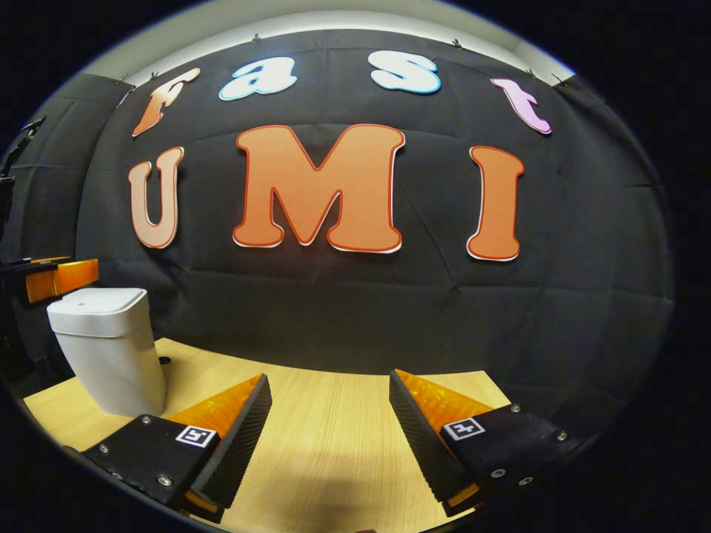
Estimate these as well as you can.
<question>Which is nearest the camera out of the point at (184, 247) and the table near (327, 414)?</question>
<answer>the table near (327, 414)</answer>
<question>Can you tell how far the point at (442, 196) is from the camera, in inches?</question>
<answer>17.3 inches</answer>
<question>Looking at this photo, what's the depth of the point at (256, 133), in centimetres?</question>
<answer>41.7 centimetres</answer>
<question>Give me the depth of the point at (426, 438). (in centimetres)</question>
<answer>7.2 centimetres</answer>
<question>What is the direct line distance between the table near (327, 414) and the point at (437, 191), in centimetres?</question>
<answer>56.6 centimetres</answer>
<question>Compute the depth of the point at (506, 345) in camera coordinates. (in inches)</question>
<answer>20.3 inches</answer>
